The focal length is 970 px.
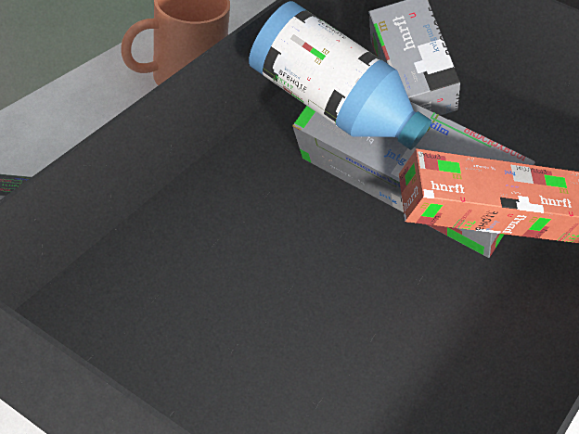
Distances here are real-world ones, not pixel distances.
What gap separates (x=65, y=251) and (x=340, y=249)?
0.23 meters

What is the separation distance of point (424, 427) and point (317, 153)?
10.90 inches

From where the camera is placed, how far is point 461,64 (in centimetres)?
104.3

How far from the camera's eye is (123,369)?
730 mm

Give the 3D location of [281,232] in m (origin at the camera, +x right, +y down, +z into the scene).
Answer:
(-0.007, 0.013, 0.850)

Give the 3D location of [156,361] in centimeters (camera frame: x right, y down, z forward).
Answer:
(-10.2, 11.1, 73.9)

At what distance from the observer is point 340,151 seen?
847 millimetres

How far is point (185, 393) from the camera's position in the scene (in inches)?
28.40

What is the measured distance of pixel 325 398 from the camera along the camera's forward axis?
73.3 cm

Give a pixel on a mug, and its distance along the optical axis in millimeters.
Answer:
[178, 34], 919 millimeters

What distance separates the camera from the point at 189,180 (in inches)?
34.77

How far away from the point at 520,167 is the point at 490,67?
26.2 centimetres

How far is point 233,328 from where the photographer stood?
2.524 feet

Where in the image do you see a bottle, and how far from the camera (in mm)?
(335,77), 794 mm

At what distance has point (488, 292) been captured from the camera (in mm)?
828

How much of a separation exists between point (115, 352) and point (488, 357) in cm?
29.5

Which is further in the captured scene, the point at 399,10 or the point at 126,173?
the point at 399,10

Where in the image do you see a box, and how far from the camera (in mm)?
(521, 199), 772 mm
